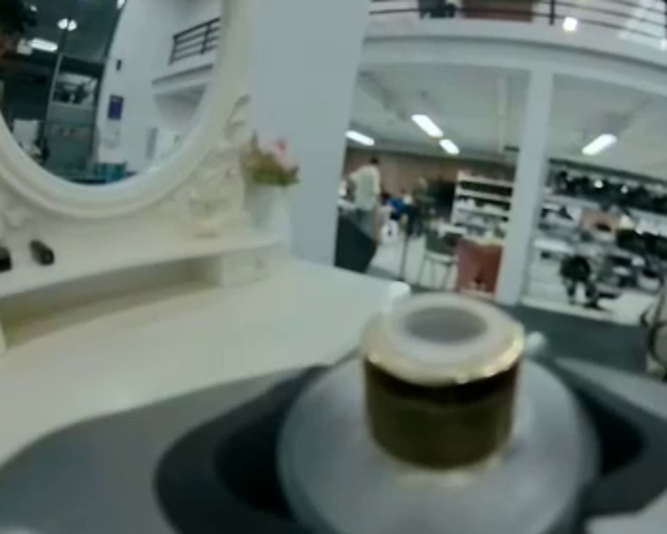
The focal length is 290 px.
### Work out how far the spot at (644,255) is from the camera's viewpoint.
1500 mm.

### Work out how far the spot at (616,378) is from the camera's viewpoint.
74 mm.

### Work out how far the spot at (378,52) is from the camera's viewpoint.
2138 mm.

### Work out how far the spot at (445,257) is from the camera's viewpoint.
2902 mm.

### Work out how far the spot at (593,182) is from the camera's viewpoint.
1764 mm.

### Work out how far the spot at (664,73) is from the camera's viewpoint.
948 mm.

